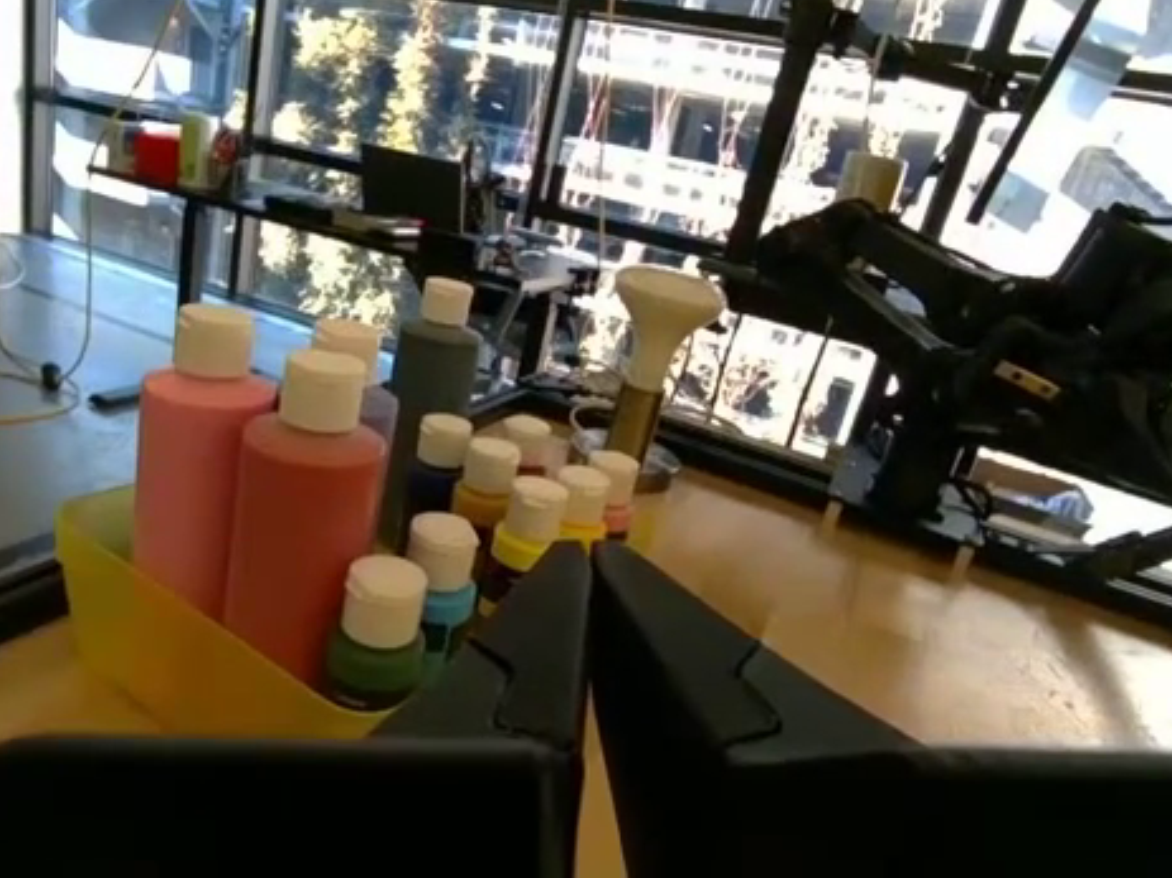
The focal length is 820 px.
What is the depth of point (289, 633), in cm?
30.0
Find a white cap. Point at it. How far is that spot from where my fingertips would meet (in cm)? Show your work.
Where the fingertips would meet: pixel (582, 576), depth ≈ 11.0 cm
White cap: pixel (383, 605), depth ≈ 27.8 cm
Ahead = object depth - fingertip depth = 27.8 - 11.0 = 16.8 cm
Right of the fingertips ≈ -5.2 cm
Down from the fingertips ≈ 4.0 cm
Distance = √(ahead² + right² + down²) = √(16.8² + (-5.2)² + 4.0²) = 18.0 cm
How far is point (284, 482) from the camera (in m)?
0.283
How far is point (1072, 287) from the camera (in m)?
0.569
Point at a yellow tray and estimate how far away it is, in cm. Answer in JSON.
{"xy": [213, 692], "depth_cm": 30.3}
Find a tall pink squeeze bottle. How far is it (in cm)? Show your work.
Pixel: (203, 398)
Edges: (160, 580), (229, 310)
Size in the image = √((229 - 160)² + (580 - 310)²) = 279 px
True size ≈ 11.0 cm
Depth = focal length × true size / size in the image = 820 × 11.0 / 279 = 32.3 cm
